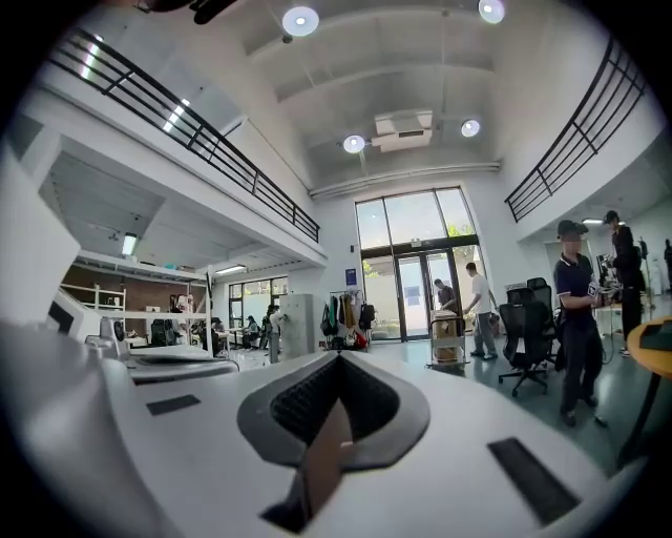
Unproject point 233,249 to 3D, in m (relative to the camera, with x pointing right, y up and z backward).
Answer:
(-2.494, 0.548, -3.333)

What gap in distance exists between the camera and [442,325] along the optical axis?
2043mm

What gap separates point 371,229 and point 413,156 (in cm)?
283.7

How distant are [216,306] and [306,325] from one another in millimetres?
4754

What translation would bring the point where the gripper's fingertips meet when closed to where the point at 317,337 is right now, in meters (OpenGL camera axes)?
(-0.604, -1.806, -4.209)

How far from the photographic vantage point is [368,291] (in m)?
4.467

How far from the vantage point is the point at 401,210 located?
15.096ft

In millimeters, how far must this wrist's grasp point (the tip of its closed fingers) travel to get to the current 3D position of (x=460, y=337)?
2622

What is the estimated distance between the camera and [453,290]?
379.1 centimetres

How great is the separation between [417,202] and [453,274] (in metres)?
2.481

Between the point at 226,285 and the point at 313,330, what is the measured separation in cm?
447.6

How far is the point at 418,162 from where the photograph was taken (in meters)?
4.055

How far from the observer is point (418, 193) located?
4536 mm

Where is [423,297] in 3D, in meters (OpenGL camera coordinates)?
(2.319, -0.691, -4.023)

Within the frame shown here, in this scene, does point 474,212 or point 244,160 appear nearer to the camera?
point 244,160

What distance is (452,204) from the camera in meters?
4.148

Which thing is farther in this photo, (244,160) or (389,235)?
(389,235)

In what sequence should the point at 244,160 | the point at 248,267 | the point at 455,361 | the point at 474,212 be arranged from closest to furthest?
the point at 455,361 → the point at 244,160 → the point at 474,212 → the point at 248,267

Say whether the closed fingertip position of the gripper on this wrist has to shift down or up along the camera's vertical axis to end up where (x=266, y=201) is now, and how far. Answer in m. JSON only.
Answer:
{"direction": "up", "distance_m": 1.541}

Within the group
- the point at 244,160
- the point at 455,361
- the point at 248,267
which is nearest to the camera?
the point at 455,361

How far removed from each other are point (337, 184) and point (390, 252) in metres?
2.644

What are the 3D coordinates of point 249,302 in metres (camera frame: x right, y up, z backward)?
(-3.434, -1.127, -5.556)

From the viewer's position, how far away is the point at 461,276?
3.788 meters

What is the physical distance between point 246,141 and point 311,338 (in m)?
4.979

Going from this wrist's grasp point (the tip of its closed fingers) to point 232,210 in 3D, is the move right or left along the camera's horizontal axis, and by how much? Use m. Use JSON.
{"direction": "left", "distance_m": 1.414}

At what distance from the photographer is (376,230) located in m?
4.701

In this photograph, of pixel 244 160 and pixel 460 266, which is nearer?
pixel 244 160
